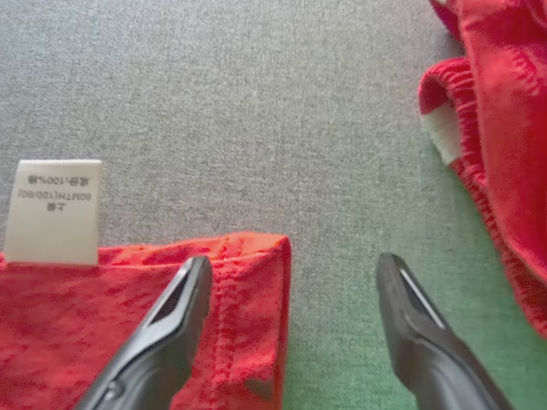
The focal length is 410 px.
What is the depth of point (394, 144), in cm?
13.7
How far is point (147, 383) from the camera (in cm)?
7.2
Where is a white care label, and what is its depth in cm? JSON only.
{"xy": [54, 210], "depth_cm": 13.3}
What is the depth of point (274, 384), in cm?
11.4
